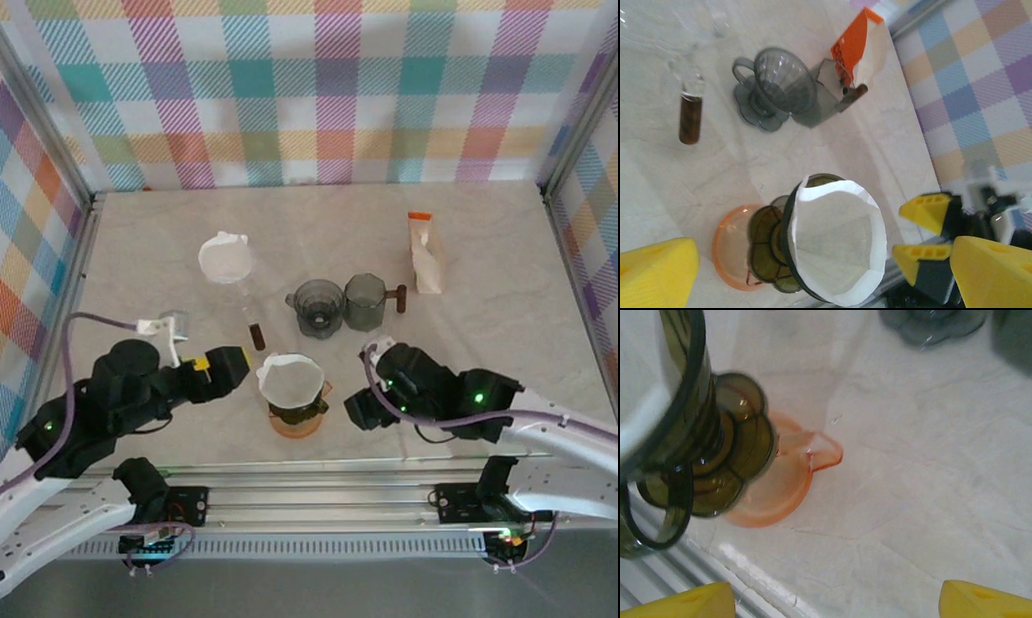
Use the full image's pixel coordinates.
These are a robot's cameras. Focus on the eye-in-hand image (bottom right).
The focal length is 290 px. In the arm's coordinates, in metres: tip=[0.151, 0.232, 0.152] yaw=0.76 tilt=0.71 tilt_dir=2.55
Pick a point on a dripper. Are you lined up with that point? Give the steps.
Dripper: at (708, 457)
Going straight down, the gripper lands at: (868, 572)
Offset right in the picture ≈ -0.079 m
Offset up in the picture ≈ 0.068 m
Picture right, in the arm's axes = (cos(yaw), sin(yaw)) = (cos(0.76), sin(0.76)) = (0.725, 0.689)
Picture up, in the arm's axes = (-sin(yaw), cos(yaw)) = (-0.689, 0.725)
Move = offset right * picture right + offset up * picture up = -0.079 * (0.725, 0.689) + 0.068 * (-0.689, 0.725) = (-0.104, -0.005) m
New position = tip + move = (0.151, 0.232) + (-0.104, -0.005) = (0.047, 0.227) m
Length of the move = sqrt((-0.104)^2 + (-0.005)^2) = 0.104 m
Lined up (within 0.02 m)? 0.104 >= 0.02, so no
